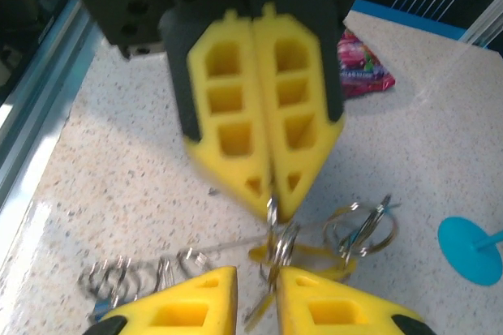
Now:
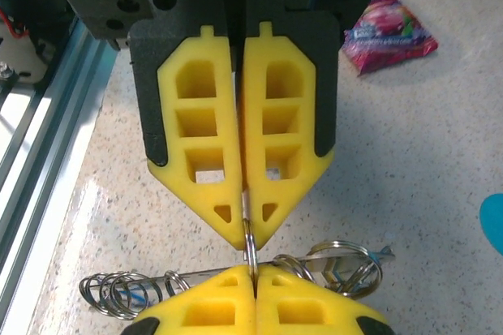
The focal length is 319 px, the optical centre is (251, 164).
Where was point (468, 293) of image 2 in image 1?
[431, 311]
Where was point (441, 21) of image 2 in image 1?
[397, 62]
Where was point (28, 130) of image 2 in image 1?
out of view
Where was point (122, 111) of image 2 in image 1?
[90, 123]
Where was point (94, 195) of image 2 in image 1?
[54, 208]
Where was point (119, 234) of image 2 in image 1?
[80, 249]
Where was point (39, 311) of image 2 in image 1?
out of view
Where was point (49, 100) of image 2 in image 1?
[9, 107]
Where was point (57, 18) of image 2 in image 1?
[26, 26]
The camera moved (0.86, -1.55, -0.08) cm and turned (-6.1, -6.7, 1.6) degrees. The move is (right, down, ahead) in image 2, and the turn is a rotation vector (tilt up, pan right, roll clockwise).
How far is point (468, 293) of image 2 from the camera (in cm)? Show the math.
Match in image 1: (431, 311)
Lens distortion: small
Without the rotation = (431, 311) rotated by (6.1, 6.7, -1.6) degrees = (478, 275)
Disparity in y = 275 - 293 = -18 px
Pixels from centre = 275 - 164 = 111 px
Depth = (focal length · move down - pixels from centre · move ahead) / disparity = (319 · (-1.55) - 111 · (-0.08)) / (-18) = (-494.45 - (-8.88)) / (-18) = -485.57 / (-18) = 27.0 cm
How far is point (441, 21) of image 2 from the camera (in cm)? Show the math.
Match in image 1: (397, 62)
Lens distortion: small
Without the rotation = (397, 62) rotated by (6.1, 6.7, -1.6) degrees = (449, 10)
Disparity in y = 10 - 21 = -11 px
Pixels from centre = 10 - 164 = -154 px
Depth = (focal length · move down - pixels from centre · move ahead) / disparity = (319 · (-1.55) - (-154) · (-0.08)) / (-11) = (-494.45 - 12.32) / (-11) = -506.77 / (-11) = 46.1 cm
